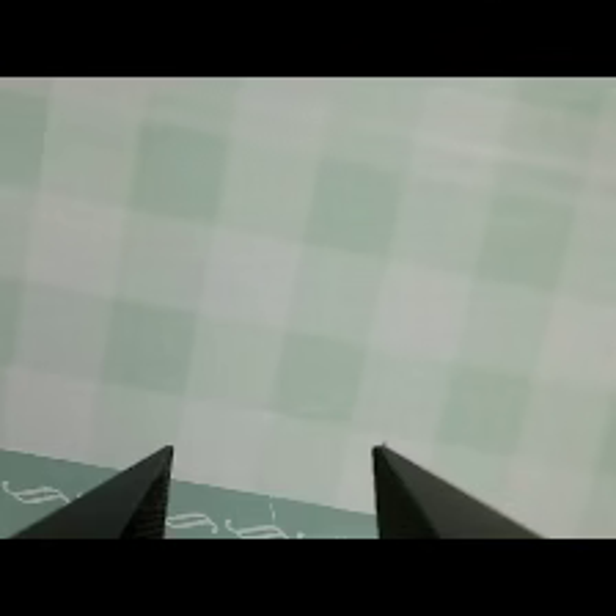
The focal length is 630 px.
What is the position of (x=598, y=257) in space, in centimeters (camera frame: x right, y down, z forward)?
(15.1, -3.9, 28.9)

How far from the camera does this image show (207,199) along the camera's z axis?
0.924 feet

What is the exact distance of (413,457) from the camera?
301 mm

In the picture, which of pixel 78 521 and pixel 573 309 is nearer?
pixel 78 521

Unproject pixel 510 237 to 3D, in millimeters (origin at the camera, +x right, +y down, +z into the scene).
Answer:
(110, -48, 287)

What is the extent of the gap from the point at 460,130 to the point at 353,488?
17.1 centimetres

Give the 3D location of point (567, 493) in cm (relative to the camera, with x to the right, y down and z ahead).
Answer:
(14.5, 7.3, 30.5)

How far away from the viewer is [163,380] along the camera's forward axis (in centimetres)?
29.3

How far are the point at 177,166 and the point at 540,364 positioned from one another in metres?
0.19

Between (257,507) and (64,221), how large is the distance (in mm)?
160

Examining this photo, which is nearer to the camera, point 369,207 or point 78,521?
point 78,521

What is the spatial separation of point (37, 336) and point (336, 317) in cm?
13.7

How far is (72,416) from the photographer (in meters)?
0.29

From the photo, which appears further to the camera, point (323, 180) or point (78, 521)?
point (323, 180)

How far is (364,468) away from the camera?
0.989 ft

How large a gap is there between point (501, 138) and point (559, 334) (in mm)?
93

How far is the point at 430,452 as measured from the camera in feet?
0.99

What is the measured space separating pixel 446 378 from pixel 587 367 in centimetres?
6.6

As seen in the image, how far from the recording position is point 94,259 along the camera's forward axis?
0.933 ft

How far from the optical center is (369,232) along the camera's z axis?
28.5 cm

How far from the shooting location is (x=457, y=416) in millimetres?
298
